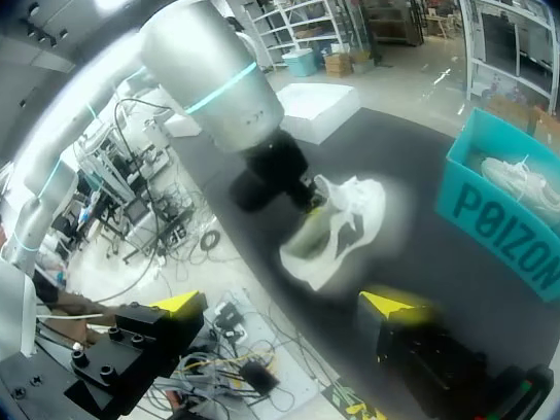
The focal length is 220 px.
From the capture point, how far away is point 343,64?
2.73 meters

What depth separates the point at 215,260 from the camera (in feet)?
5.13

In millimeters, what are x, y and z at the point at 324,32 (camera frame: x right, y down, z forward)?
(783, -3174, 2860)

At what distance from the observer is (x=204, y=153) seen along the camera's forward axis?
3.321 feet

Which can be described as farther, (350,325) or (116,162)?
(116,162)

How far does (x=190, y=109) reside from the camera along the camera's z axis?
0.20 m

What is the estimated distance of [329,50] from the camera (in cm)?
295.5

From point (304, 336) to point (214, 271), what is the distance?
1.27m

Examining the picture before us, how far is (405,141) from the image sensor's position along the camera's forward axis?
1.897 feet

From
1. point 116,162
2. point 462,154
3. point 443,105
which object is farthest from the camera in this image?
point 116,162

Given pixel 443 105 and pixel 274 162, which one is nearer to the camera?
pixel 274 162

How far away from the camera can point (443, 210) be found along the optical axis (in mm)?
388

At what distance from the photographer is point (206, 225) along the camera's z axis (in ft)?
6.08

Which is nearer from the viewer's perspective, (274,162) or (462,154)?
(274,162)

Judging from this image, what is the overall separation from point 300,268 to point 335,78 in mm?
3435

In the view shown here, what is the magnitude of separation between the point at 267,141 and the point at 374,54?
3.99m

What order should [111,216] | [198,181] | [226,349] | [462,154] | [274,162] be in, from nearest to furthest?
1. [274,162]
2. [462,154]
3. [198,181]
4. [226,349]
5. [111,216]

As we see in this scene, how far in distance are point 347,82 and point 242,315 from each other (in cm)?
312.1

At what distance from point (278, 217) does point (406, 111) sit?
2100 millimetres

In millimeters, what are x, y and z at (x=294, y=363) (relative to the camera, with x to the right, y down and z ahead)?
(71, 747, 865)

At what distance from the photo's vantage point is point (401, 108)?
1880mm

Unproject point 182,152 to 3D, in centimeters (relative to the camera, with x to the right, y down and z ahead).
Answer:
(-57.1, -33.8, 115.9)

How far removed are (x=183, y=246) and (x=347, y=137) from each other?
1662 mm
